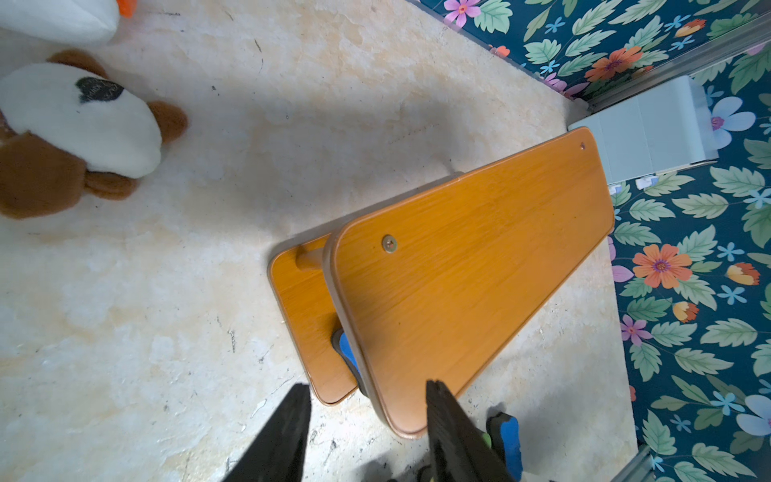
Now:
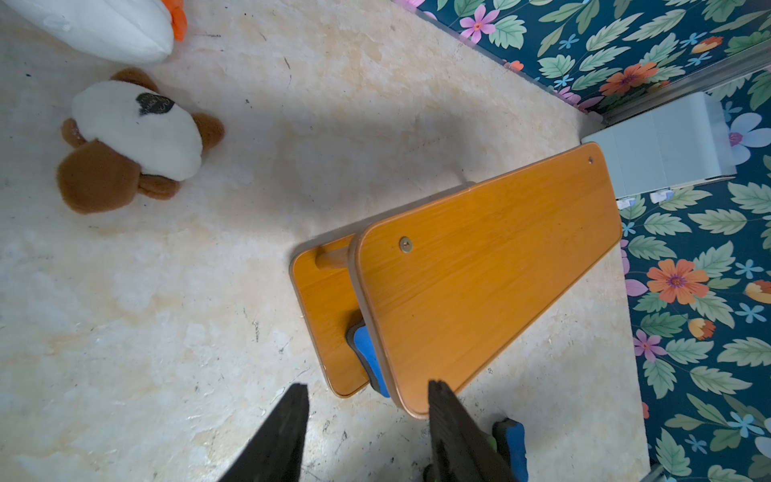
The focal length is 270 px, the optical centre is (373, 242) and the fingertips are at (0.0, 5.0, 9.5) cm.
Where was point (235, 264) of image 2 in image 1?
[205, 268]
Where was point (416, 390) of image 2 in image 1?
[405, 407]
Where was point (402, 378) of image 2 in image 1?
[389, 395]
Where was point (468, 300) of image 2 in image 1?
[460, 302]
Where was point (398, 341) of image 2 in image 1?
[383, 354]
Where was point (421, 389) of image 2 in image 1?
[411, 405]
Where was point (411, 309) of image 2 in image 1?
[397, 316]
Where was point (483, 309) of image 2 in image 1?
[477, 311]
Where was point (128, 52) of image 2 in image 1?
[63, 28]
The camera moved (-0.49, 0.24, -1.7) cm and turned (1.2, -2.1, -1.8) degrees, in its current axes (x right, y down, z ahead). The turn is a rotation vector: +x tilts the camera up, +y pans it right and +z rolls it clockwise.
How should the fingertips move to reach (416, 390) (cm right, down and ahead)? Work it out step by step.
Same point in image 1: (405, 407)
Lens distortion: small
Without the rotation = (405, 407) rotated by (-1.2, 2.1, 1.8) degrees = (410, 417)
Shift in y = 417 − 390 = 27 px
Pixels from centre = 417 − 242 = 175 px
Depth = (focal length × move down − pixels from centre × move ahead) ÷ shift = (270 × 0.24 − 175 × (-1.7)) ÷ 27 = (64.8 − (-297.5)) ÷ 27 = 362.3 ÷ 27 = 13.4 cm
Right of the camera ≈ 2.2 cm
Down from the camera ≈ 6.9 cm
From the fingertips = (right, down, depth) − fingertips = (2.2, 6.9, 13.4) − (0.0, 5.0, 9.5) = (2.2, 1.9, 3.9) cm
Would the fingertips close on that exact spot? no
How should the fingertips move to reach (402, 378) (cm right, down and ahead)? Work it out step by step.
Same point in image 1: (389, 395)
Lens distortion: small
Without the rotation = (389, 395) rotated by (-1.2, 2.1, 1.8) degrees = (394, 404)
Shift in y = 404 − 378 = 26 px
Pixels from centre = 404 − 242 = 162 px
Depth = (focal length × move down − pixels from centre × move ahead) ÷ shift = (270 × 0.24 − 162 × (-1.7)) ÷ 26 = (64.8 − (-275.4)) ÷ 26 = 340.2 ÷ 26 = 13.1 cm
Right of the camera ≈ 1.4 cm
Down from the camera ≈ 6.2 cm
From the fingertips = (right, down, depth) − fingertips = (1.4, 6.2, 13.1) − (0.0, 5.0, 9.5) = (1.4, 1.2, 3.6) cm
Would the fingertips close on that exact spot? no
